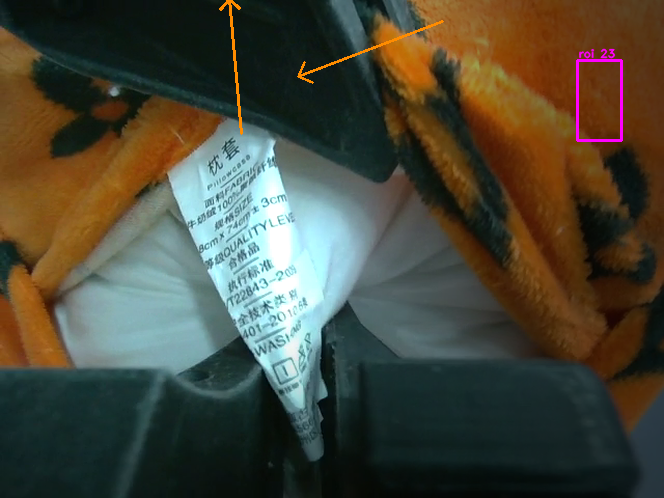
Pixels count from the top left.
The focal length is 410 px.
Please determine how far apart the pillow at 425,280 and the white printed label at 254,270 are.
about 1.9 inches
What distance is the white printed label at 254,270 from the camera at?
about 3.6 inches
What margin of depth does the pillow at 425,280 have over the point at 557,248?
about 1.3 inches
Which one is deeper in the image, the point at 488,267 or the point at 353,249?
the point at 353,249
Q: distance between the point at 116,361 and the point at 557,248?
about 4.6 inches
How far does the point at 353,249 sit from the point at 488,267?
about 1.4 inches
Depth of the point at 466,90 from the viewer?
about 2.8 inches
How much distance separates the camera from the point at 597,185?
about 2.9 inches
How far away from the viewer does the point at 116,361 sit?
about 4.6 inches
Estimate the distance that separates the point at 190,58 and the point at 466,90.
about 2.1 inches
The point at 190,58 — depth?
about 3.2 inches
